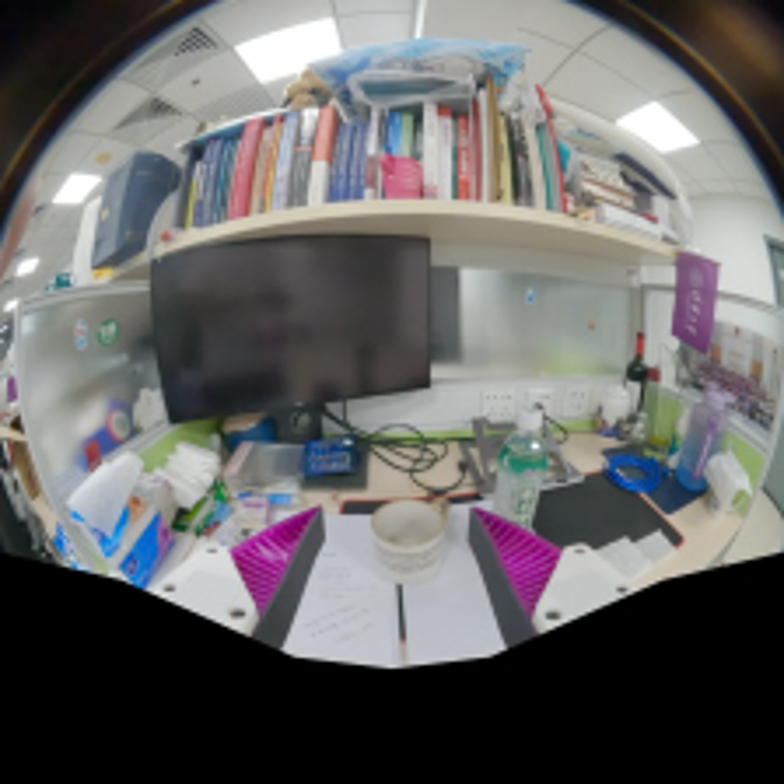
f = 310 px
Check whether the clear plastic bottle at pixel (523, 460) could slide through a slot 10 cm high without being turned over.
nope
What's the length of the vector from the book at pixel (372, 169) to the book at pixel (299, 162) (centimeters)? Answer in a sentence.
Measured point to point, the book at pixel (372, 169) and the book at pixel (299, 162) are 13.5 cm apart.
